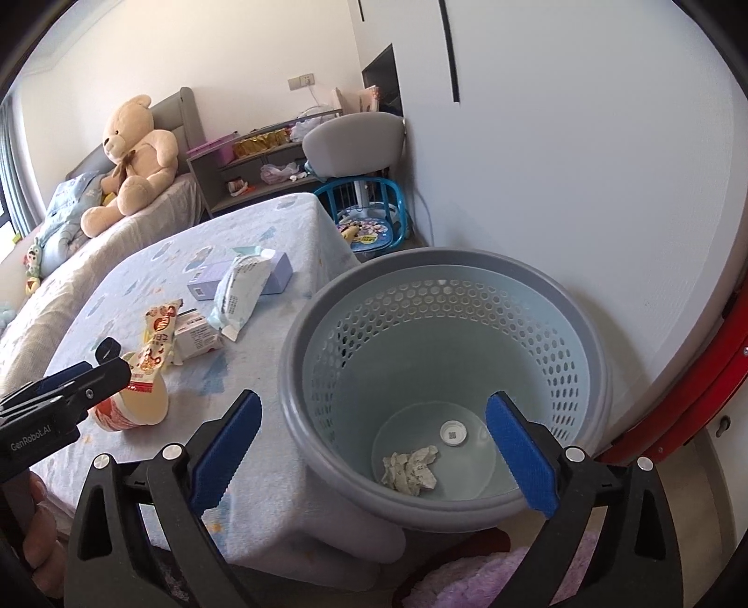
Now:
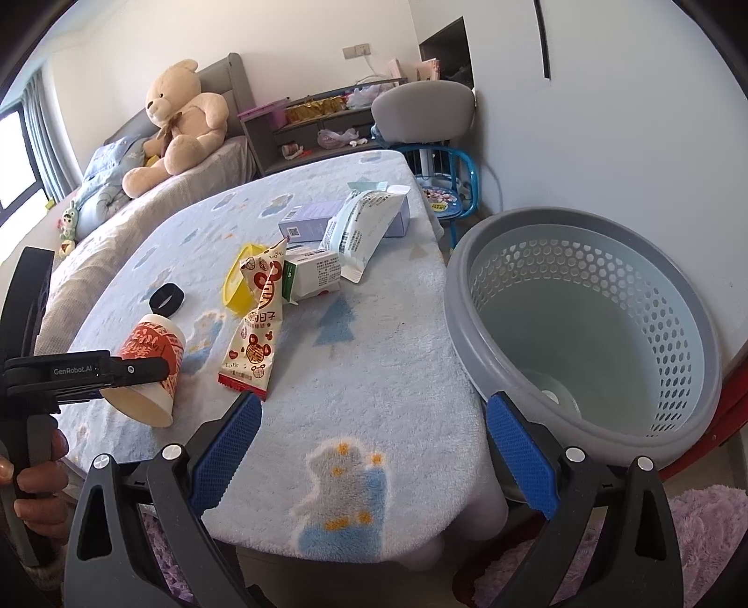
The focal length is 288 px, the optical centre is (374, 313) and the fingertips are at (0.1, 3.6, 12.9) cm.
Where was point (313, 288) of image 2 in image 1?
[194, 350]
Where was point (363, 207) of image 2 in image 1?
[237, 274]
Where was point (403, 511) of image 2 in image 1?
[240, 527]
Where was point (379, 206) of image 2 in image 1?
[252, 270]
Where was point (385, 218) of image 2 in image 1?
[259, 280]
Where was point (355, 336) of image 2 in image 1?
[225, 388]
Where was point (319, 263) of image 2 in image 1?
[192, 332]
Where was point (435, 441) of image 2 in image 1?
[264, 476]
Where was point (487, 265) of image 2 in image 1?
[349, 317]
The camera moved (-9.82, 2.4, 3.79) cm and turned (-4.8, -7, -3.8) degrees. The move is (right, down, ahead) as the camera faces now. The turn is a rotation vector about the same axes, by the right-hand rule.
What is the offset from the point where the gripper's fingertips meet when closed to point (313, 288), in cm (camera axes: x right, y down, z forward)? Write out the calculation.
Same point in image 1: (194, 350)
Lens distortion: too large to triangulate
Estimated depth ~ 22.5 cm
Right of the camera = (x - centre x) * depth / focal length = (313 - 374) * 22.5 / 288 = -4.8 cm
Down from the camera = (y - centre y) * depth / focal length = (288 - 313) * 22.5 / 288 = -2.0 cm
Offset = (right, down, depth) - fingertips = (-4.8, -2.0, 22.5) - (0.1, 3.6, 12.9) = (-4.9, -5.6, 9.6) cm
If I closed now, would that point be between the fingertips? no
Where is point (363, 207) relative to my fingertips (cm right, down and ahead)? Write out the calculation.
Same point in image 1: (237, 274)
Lens distortion: too large to triangulate
Estimated depth ~ 25.8 cm
Right of the camera ~ -1.1 cm
Down from the camera ~ -9.9 cm
Offset = (right, down, depth) - fingertips = (-1.1, -9.9, 25.8) - (0.1, 3.6, 12.9) = (-1.2, -13.5, 12.9) cm
If I closed now, would that point be between the fingertips? no
